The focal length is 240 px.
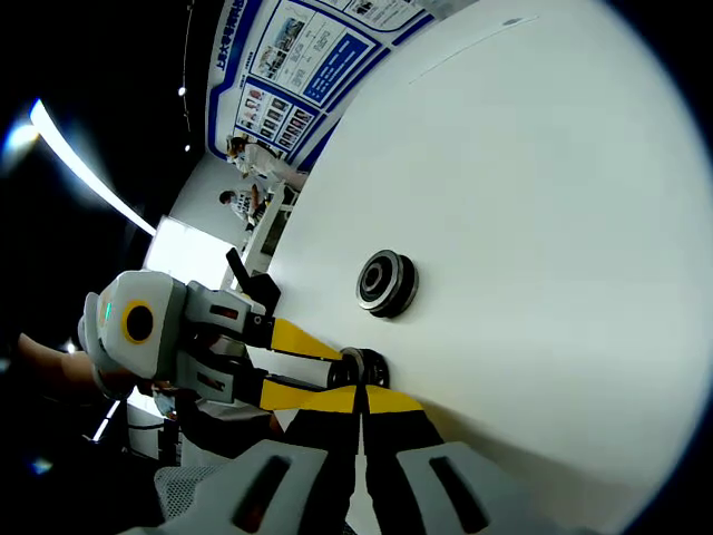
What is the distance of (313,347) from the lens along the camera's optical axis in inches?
5.36

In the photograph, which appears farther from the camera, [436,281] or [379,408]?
[436,281]

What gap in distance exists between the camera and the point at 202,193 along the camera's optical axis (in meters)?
3.32

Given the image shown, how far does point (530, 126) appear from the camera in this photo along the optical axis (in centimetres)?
10.0

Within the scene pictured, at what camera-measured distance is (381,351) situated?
0.481ft

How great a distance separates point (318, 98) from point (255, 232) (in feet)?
5.31

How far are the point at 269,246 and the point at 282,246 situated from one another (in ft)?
6.66

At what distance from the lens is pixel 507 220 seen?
0.342 feet

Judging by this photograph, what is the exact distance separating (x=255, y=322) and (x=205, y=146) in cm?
475.6

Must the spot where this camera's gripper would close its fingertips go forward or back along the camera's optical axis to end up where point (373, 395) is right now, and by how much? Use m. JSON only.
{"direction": "back", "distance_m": 0.030}

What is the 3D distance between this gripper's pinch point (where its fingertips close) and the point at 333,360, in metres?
0.03

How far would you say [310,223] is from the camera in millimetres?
427

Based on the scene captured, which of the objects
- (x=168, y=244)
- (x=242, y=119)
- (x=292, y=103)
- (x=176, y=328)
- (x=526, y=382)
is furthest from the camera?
(x=168, y=244)

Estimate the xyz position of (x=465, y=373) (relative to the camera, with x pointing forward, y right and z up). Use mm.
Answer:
(95, 48, -45)

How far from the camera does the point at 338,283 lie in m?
0.23

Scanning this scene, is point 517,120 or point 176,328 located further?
point 176,328

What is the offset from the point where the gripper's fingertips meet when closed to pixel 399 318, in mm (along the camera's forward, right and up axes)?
(21, 20, 35)

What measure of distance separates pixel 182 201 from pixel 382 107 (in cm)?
435.5

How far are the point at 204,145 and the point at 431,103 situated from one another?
4.70 m

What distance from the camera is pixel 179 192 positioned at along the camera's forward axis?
3146 mm

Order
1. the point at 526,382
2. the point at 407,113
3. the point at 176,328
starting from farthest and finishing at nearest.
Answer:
1. the point at 407,113
2. the point at 176,328
3. the point at 526,382

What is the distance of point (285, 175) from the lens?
2.05 metres

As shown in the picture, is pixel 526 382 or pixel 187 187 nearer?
pixel 526 382

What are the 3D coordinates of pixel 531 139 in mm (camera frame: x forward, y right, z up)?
(99, 105, 84)

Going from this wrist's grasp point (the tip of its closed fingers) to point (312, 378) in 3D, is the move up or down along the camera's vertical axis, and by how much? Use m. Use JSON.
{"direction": "down", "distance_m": 0.034}

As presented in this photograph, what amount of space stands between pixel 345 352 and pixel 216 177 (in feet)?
14.92

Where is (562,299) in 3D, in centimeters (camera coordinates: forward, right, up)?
(6.9, 8.1, -0.9)
